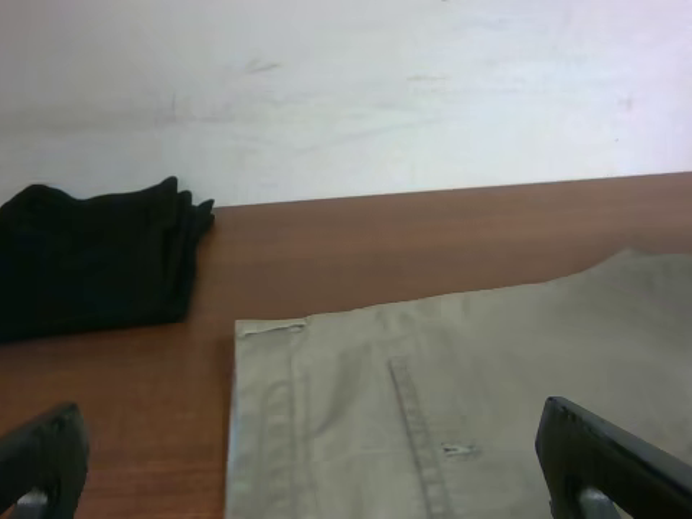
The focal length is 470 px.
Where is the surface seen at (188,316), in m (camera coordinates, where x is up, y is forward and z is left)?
(-0.052, 0.418, 0.144)

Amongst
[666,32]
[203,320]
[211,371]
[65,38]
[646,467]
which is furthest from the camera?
[666,32]

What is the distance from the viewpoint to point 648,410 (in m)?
0.31

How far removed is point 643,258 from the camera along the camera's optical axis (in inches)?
18.57

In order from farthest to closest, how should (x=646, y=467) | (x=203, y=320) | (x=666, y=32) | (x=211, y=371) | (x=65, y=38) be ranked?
(x=666, y=32) → (x=65, y=38) → (x=203, y=320) → (x=211, y=371) → (x=646, y=467)

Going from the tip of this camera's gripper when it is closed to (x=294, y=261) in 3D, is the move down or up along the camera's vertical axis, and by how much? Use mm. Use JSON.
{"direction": "up", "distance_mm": 32}

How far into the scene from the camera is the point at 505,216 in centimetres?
56.1

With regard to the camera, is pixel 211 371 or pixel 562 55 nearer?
pixel 211 371

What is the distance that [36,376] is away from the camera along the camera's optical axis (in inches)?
13.95

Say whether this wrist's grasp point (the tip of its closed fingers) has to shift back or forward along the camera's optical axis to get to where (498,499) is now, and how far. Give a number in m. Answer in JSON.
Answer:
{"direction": "forward", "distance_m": 0.166}

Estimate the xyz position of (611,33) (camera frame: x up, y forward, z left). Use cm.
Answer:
(26.2, 55.9, -30.8)

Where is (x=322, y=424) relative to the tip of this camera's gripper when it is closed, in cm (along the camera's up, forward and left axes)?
(-7.5, 21.4, 0.9)

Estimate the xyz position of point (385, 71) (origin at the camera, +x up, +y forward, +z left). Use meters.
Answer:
(0.222, 0.556, -0.046)

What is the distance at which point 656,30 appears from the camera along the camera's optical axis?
0.56m

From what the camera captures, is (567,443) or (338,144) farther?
(338,144)

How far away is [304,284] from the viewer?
454 millimetres

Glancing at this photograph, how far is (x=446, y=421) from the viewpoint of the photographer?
309 mm

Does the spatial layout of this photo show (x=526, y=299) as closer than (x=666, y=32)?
Yes

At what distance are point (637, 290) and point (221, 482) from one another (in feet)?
1.24

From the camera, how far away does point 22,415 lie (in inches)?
12.65

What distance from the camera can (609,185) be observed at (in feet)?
2.06

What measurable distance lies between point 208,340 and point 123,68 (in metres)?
0.35

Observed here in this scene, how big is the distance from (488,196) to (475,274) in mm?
190

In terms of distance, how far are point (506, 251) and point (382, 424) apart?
26.0 centimetres

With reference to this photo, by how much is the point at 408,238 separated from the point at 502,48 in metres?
0.25

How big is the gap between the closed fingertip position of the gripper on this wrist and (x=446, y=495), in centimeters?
20.5

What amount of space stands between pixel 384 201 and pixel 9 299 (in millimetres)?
429
